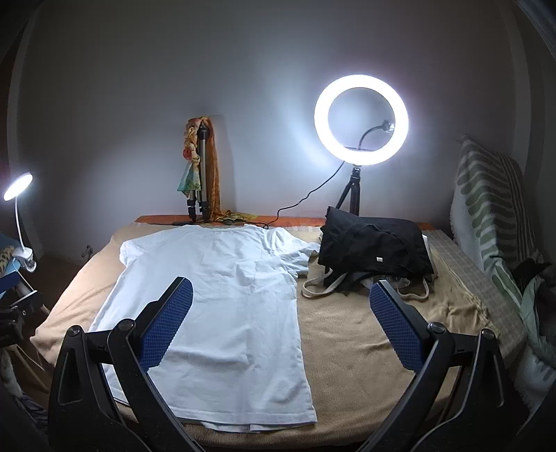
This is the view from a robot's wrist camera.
Say whether the surface at [431, 73] sits closer to the lens than the blanket at pixel [348, 330] does. no
In three-dimensional space, how far apart are the surface at [432, 220] and the blanket at pixel [348, 330]? roughly 69.8 centimeters
Depth check: which is nearer the camera, the surface at [368, 375] or the scarf at pixel [212, 174]? the surface at [368, 375]
More than 30 centimeters between the camera and the surface at [341, 71]? yes
What is the depth value of the surface at [340, 70]? roughly 51.0 centimeters
How far from the camera would you say the surface at [218, 274] is? roughly 44.5 centimeters
